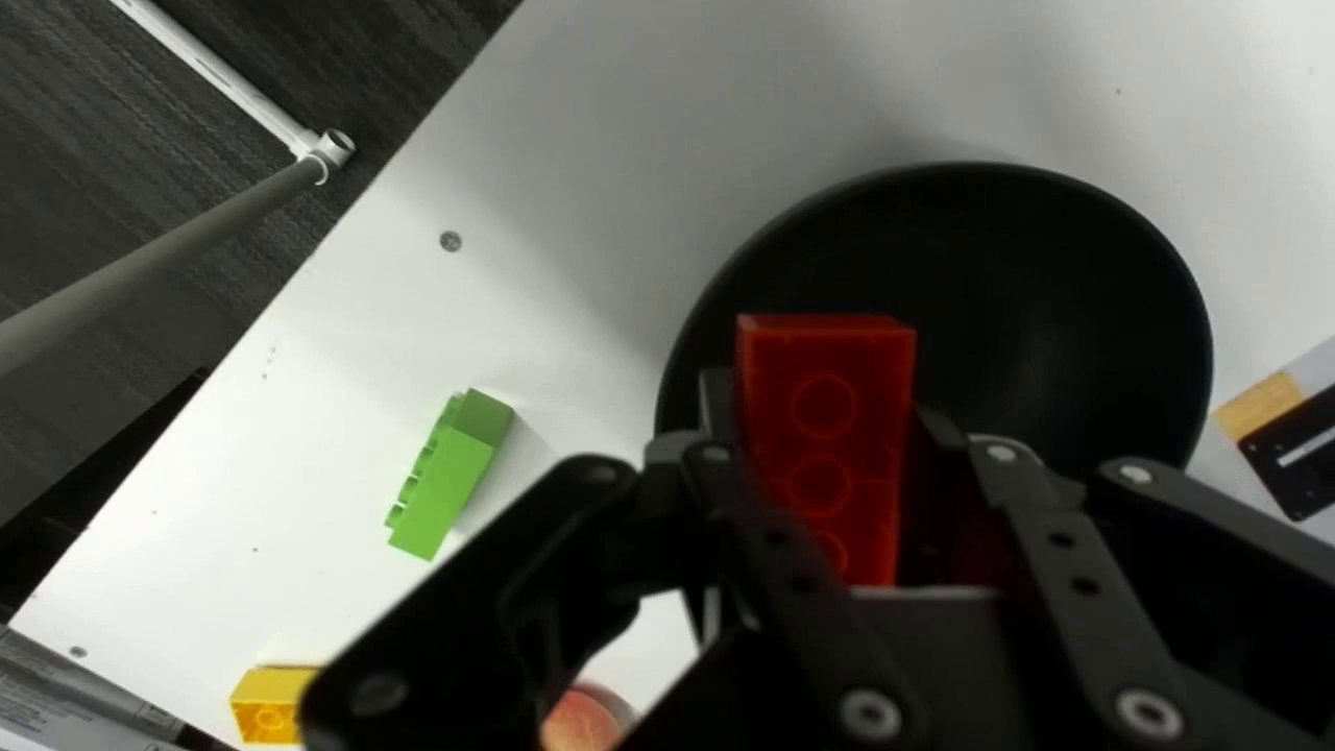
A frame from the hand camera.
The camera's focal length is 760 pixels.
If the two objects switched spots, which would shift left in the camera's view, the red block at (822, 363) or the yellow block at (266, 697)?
The red block.

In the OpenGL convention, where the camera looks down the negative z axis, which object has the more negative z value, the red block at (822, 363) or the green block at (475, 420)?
The green block.

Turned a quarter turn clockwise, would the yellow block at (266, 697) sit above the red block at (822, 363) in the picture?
Yes.

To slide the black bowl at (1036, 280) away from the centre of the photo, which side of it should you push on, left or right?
Left.

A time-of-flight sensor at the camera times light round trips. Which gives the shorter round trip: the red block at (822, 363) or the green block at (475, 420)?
The red block.

